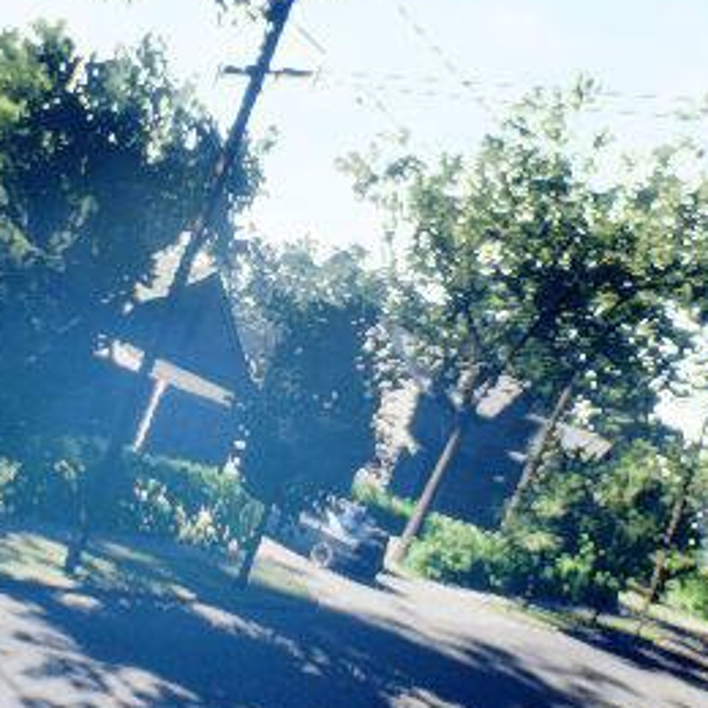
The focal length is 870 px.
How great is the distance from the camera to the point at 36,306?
11444 millimetres

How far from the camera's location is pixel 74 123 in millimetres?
12058

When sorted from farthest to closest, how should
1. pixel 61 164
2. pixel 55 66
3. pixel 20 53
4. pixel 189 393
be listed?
1. pixel 20 53
2. pixel 189 393
3. pixel 61 164
4. pixel 55 66

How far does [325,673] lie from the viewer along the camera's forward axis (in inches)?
581

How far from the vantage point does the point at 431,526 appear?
4504 cm

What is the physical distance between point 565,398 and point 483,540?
867cm

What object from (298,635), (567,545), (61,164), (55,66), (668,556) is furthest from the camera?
(668,556)

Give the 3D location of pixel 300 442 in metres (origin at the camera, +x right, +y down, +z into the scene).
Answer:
(-1.13, 1.71, 17.14)

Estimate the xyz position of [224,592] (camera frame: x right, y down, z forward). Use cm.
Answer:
(-259, 460, 1697)

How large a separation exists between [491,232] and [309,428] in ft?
52.1

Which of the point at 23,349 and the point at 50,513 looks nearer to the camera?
the point at 23,349

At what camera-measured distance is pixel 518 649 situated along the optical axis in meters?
24.9

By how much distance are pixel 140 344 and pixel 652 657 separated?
22.6 meters

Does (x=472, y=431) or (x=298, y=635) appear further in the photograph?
(x=472, y=431)

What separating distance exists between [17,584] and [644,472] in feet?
102

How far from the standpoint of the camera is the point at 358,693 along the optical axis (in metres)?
14.4

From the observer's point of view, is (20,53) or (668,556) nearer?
(668,556)

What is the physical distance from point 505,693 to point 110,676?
416 inches

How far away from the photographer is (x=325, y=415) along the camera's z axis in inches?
674

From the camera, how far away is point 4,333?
1115 cm

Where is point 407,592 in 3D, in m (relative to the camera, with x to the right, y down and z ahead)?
(1.36, 6.96, 26.58)

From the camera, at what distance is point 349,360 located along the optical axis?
18.0 meters

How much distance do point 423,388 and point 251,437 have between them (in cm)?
4215
